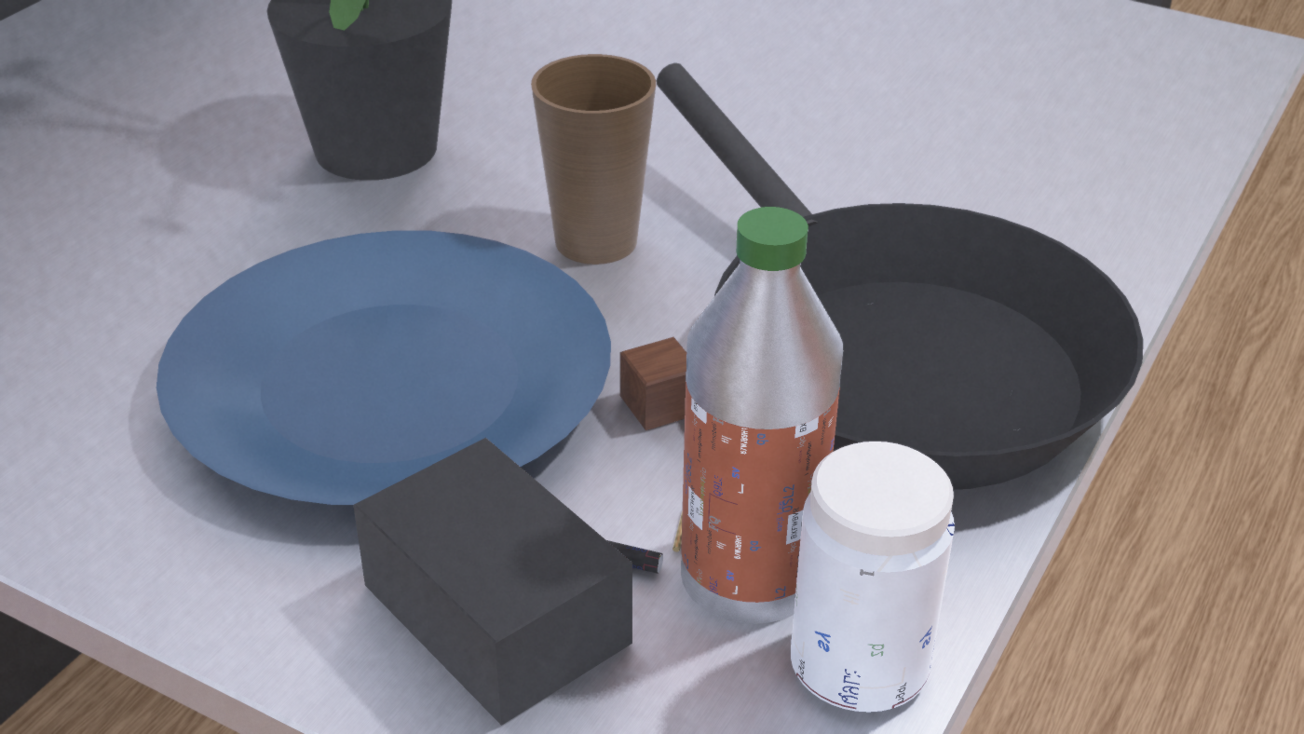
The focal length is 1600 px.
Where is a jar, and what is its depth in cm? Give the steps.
Location: (871, 576)
Opposite edges: (847, 709), (891, 444)
Span in pixels = sqrt((891 - 847)**2 + (709 - 444)**2) = 269 px
Actual span ~ 12.4 cm
Distance = focal length * actual span / span in pixels = 1600 * 12.4 / 269 = 73.8 cm
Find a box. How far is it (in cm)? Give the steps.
Location: (495, 577)
Opposite edges: (405, 478), (591, 668)
Span in pixels = sqrt((591 - 405)**2 + (668 - 478)**2) = 266 px
Actual span ~ 12.8 cm
Distance = focal length * actual span / span in pixels = 1600 * 12.8 / 266 = 77.0 cm
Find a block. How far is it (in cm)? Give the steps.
Location: (654, 382)
Opposite edges: (652, 343), (652, 428)
Span in pixels = 428 - 343 = 85 px
Actual span ~ 4.7 cm
Distance = focal length * actual span / span in pixels = 1600 * 4.7 / 85 = 88.5 cm
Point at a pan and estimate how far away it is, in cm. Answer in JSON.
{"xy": [947, 320], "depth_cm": 96.9}
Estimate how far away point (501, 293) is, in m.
0.974
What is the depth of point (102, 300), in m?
0.985
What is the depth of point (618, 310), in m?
0.981
